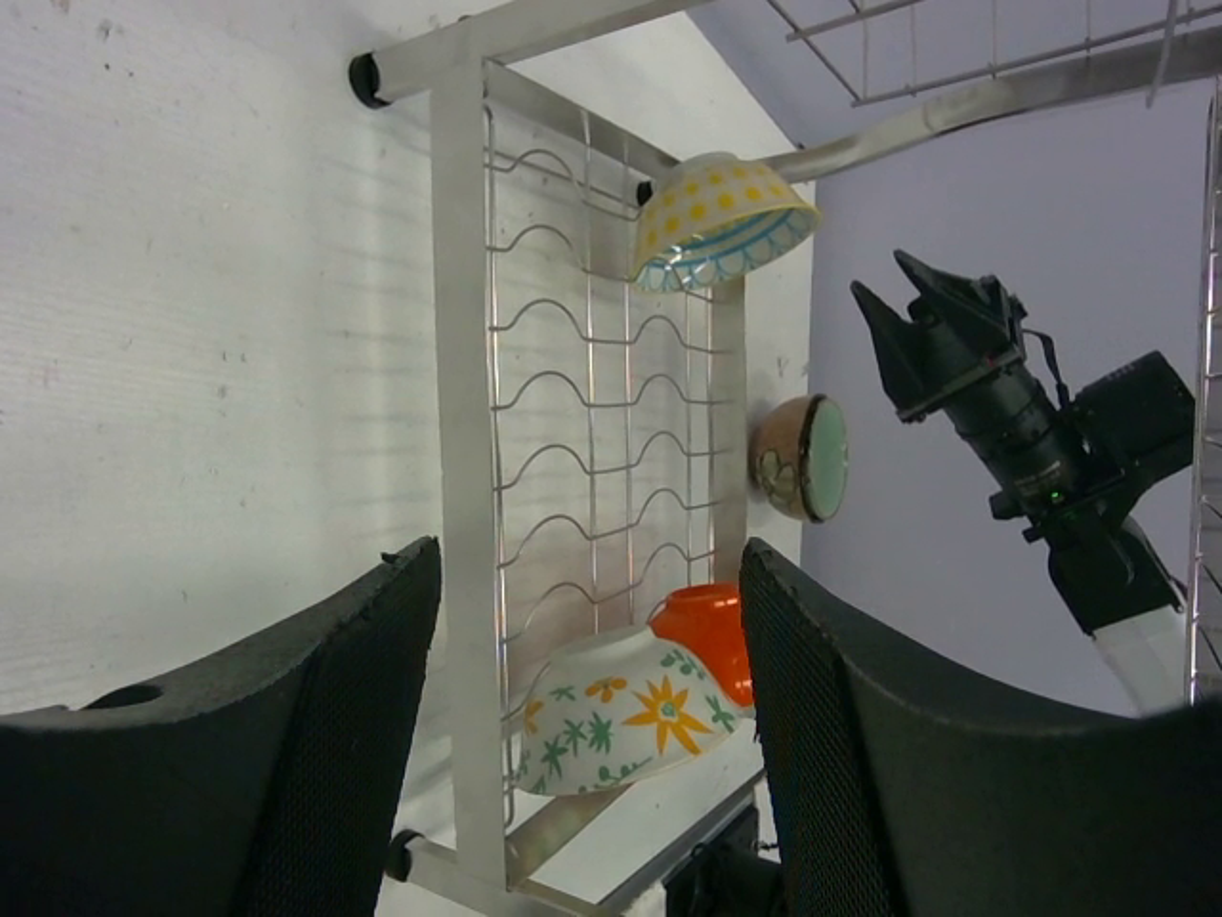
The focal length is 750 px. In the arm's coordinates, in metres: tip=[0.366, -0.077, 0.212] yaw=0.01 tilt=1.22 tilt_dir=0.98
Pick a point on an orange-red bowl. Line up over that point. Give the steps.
Orange-red bowl: at (701, 616)
Going straight down, the gripper lands at: (104, 545)
Error right in the picture ≈ 0.308 m
Error up in the picture ≈ -0.058 m
Picture right, in the arm's axes = (cos(yaw), sin(yaw)) = (cos(0.01), sin(0.01)) = (1.000, 0.010)
Picture up, in the arm's axes = (-sin(yaw), cos(yaw)) = (-0.010, 1.000)
Move = error right * picture right + error up * picture up = 0.308 * (1.000, 0.010) + (-0.058) * (-0.010, 1.000) = (0.309, -0.055) m
Goal = tip + move = (0.366, -0.077) + (0.309, -0.055) = (0.675, -0.132) m
Length of the move = sqrt(0.309^2 + (-0.055)^2) = 0.314 m
Lined up before the move (within 0.02 m)? 0.314 >= 0.02, so no
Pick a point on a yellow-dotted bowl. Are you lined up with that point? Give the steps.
Yellow-dotted bowl: at (722, 214)
Going straight down, the gripper lands at: (104, 545)
Error right in the picture ≈ 0.253 m
Error up in the picture ≈ 0.174 m
Picture right, in the arm's axes = (cos(yaw), sin(yaw)) = (cos(0.01), sin(0.01)) = (1.000, 0.010)
Picture up, in the arm's axes = (-sin(yaw), cos(yaw)) = (-0.010, 1.000)
Move = error right * picture right + error up * picture up = 0.253 * (1.000, 0.010) + 0.174 * (-0.010, 1.000) = (0.251, 0.177) m
Goal = tip + move = (0.366, -0.077) + (0.251, 0.177) = (0.617, 0.100) m
Length of the move = sqrt(0.251^2 + 0.177^2) = 0.307 m
Lined up (within 0.02 m)? 0.307 >= 0.02, so no
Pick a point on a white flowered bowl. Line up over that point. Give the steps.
White flowered bowl: at (621, 705)
Going straight down, the gripper lands at: (104, 545)
Error right in the picture ≈ 0.169 m
Error up in the picture ≈ -0.078 m
Picture right, in the arm's axes = (cos(yaw), sin(yaw)) = (cos(0.01), sin(0.01)) = (1.000, 0.010)
Picture up, in the arm's axes = (-sin(yaw), cos(yaw)) = (-0.010, 1.000)
Move = error right * picture right + error up * picture up = 0.169 * (1.000, 0.010) + (-0.078) * (-0.010, 1.000) = (0.170, -0.076) m
Goal = tip + move = (0.366, -0.077) + (0.170, -0.076) = (0.536, -0.153) m
Length of the move = sqrt(0.170^2 + (-0.076)^2) = 0.186 m
Lined up before the move (within 0.02 m)? 0.186 >= 0.02, so no
